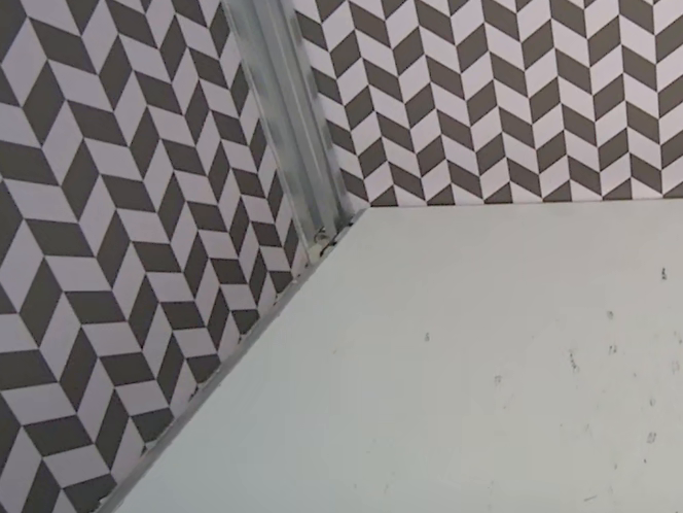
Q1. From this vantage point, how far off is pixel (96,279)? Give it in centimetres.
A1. 47.6 centimetres

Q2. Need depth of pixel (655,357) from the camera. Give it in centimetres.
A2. 34.4 centimetres

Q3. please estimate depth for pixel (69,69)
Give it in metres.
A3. 0.463 metres

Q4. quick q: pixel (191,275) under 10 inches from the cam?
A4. No

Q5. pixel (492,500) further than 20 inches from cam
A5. No

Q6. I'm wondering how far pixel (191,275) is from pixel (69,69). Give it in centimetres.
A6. 14.0 centimetres

